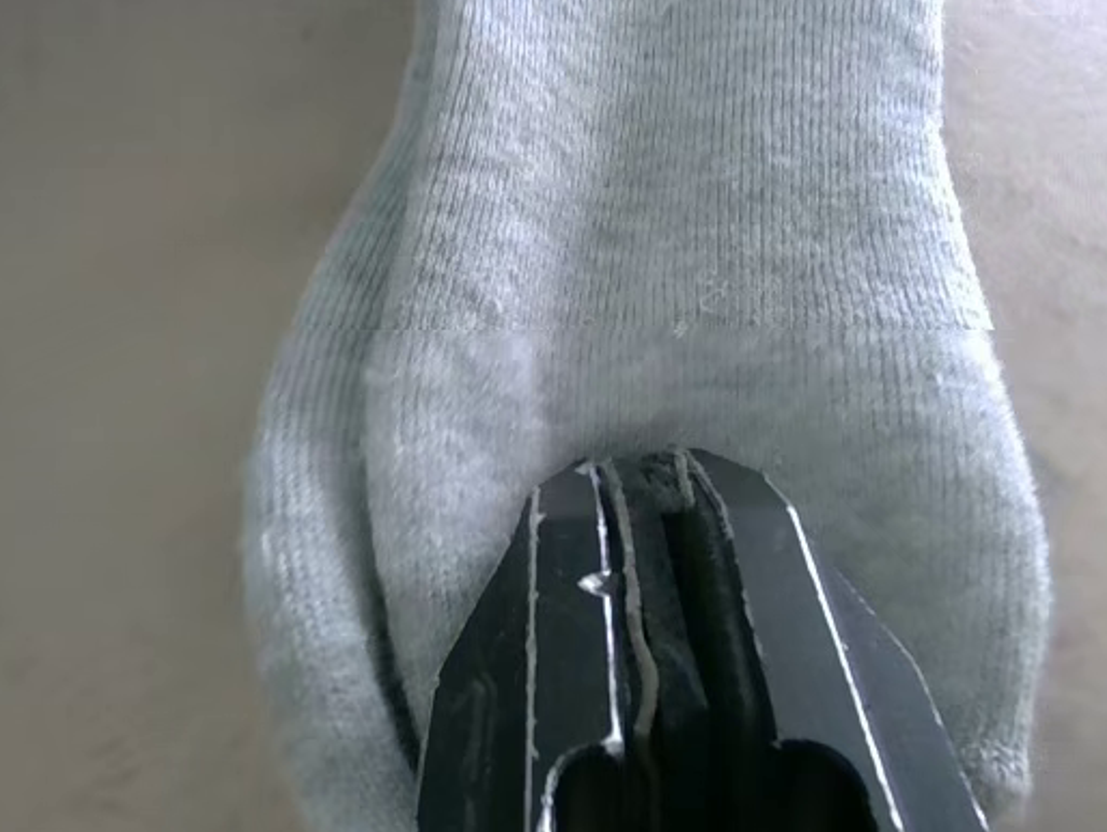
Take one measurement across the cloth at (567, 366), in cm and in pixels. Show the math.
Physical span ≈ 8.4 cm
Endpoints: (260, 418), (980, 297)
Span in pixels = √((980 - 260)² + (418 - 297)²) = 730 px
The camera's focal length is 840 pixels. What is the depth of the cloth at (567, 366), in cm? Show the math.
Distance from the camera = focal length · physical span / span in pixels = 840 · 8.4 / 730 = 9.7 cm
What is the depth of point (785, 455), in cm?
9.5
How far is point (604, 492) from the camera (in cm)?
8.7
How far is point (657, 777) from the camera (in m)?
0.060
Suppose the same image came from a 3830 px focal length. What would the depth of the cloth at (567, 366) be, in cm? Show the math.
Distance from the camera = focal length · physical span / span in pixels = 3830 · 8.4 / 730 = 44.1 cm
